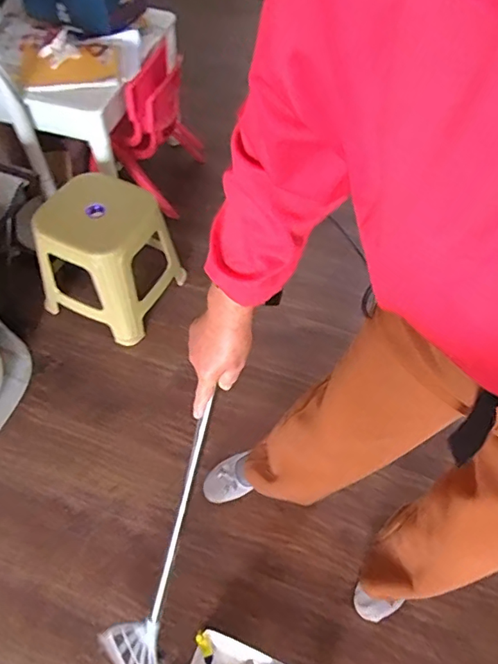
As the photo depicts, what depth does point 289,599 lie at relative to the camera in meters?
1.02

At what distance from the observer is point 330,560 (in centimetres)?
106.3

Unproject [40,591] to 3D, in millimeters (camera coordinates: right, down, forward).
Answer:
(-416, 519, 1014)

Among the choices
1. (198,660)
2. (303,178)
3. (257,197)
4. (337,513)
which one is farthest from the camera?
(337,513)

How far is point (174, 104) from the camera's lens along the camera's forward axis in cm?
142.2

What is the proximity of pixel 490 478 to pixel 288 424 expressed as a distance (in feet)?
1.29

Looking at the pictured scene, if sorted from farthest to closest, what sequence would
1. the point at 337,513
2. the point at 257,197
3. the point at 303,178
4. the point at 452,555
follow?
the point at 337,513
the point at 452,555
the point at 257,197
the point at 303,178

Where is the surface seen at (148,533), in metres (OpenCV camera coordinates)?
(-0.213, 0.429, 1.081)

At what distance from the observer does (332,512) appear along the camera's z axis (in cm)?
111.9

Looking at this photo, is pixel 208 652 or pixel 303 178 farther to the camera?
pixel 208 652

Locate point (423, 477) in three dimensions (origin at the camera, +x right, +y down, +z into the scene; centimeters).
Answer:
(39.3, 32.7, 113.7)

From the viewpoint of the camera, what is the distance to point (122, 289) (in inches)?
46.58

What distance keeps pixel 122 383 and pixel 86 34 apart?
34.56 inches

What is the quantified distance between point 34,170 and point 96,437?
0.66m

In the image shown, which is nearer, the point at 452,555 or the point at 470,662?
the point at 452,555

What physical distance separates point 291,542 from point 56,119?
1.10 meters

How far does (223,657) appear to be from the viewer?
3.106 ft

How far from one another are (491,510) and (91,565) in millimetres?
812

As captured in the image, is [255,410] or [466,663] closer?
[466,663]

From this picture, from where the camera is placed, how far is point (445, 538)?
0.69 metres

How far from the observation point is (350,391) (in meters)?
0.67

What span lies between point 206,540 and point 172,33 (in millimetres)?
1320

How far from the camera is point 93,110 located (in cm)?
119.3
